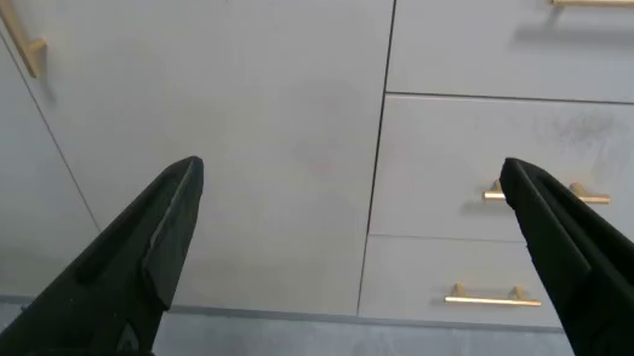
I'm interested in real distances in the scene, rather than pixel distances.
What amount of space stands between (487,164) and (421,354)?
1.197 feet

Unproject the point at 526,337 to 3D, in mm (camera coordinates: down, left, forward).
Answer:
(283, -372, 694)

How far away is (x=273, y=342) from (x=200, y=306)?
17.0cm

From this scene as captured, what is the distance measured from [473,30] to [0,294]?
3.176 feet

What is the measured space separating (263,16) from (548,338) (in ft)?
2.312

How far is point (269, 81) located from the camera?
462mm

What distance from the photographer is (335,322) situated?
0.730m

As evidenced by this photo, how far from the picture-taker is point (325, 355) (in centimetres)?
68.5

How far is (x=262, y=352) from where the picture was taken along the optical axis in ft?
2.268

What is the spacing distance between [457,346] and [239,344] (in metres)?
0.383

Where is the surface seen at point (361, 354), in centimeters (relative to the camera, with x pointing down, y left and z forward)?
(30.5, -7.7, 68.5)

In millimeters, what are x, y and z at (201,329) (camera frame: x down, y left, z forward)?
(276, 209, 724)

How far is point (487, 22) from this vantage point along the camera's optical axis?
39.8 centimetres

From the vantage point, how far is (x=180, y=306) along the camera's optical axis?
78.5cm

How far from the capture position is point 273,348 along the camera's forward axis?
2.285 ft

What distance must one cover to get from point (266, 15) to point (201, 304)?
584 millimetres

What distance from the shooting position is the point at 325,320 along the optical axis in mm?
736

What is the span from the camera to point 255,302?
2.610 ft
